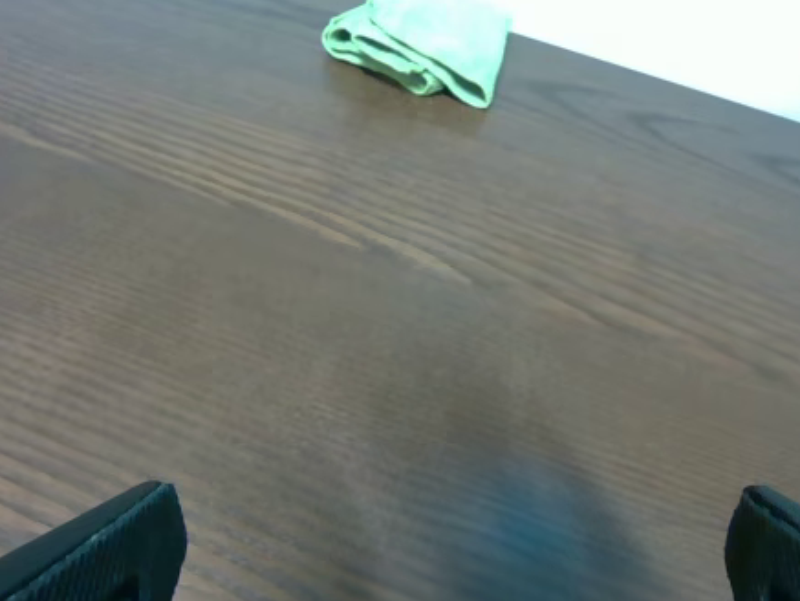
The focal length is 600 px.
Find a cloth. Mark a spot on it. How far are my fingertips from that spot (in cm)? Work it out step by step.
Where the fingertips would meet: at (445, 516), depth ≈ 9.5 cm
Cloth: at (423, 35), depth ≈ 43.6 cm
Forward = object depth - fingertip depth = 43.6 - 9.5 = 34.1 cm
Right of the fingertips ≈ -2.0 cm
Down from the fingertips ≈ -23.2 cm
Total distance = √(forward² + right² + down²) = √(34.1² + (-2.0)² + (-23.2)²) = 41.3 cm
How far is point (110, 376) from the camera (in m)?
0.243
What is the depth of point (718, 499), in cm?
26.1
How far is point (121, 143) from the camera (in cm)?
34.3
